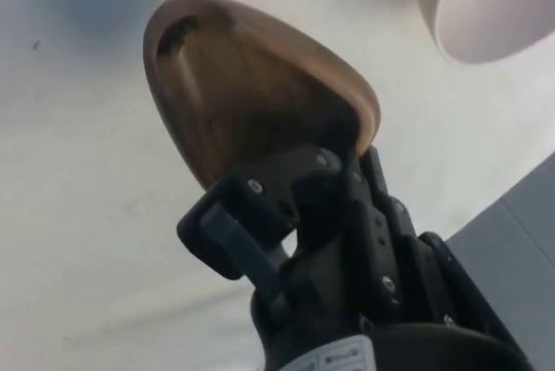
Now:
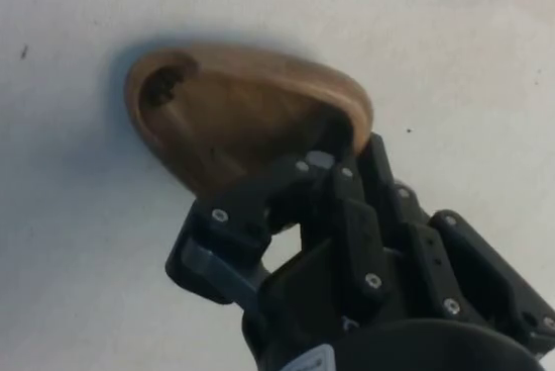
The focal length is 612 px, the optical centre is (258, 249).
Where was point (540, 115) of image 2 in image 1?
[404, 103]
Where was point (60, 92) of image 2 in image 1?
[63, 75]
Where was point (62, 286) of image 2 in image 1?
[30, 218]
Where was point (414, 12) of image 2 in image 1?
[332, 31]
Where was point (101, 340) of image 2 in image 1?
[51, 258]
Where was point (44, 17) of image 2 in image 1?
[64, 22]
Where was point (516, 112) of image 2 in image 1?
[388, 100]
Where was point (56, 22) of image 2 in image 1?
[72, 25]
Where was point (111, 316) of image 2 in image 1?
[64, 241]
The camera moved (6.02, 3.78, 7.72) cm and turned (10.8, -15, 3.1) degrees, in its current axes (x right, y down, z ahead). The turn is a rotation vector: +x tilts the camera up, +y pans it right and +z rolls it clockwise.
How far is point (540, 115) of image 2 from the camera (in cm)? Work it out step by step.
Same point in image 1: (404, 103)
Lens distortion: small
Corrected for the turn = (404, 103) rotated by (-10.8, 15, -3.1) degrees = (576, 200)
Disparity in y = 200 − 115 = 85 px
Pixels from centre = 200 − 249 = -49 px
Depth = (focal length × move down − pixels from centre × move ahead) ÷ disparity = (612 × 3.78 − (-49) × 7.72) ÷ 85 = (2313.36 − (-378.28)) ÷ 85 = 2691.64 ÷ 85 = 31.7 cm
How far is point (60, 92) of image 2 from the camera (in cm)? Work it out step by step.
Same point in image 1: (63, 75)
Lens distortion: small
Corrected for the turn = (63, 75) rotated by (-10.8, 15, -3.1) degrees = (228, 206)
Disparity in x = 228 − 60 = 168 px
Pixels from centre = 228 − 258 = -30 px
Depth = (focal length × move right − pixels from centre × move ahead) ÷ disparity = (612 × 6.02 − (-30) × 7.72) ÷ 168 = (3684.24 − (-231.6)) ÷ 168 = 3915.84 ÷ 168 = 23.3 cm
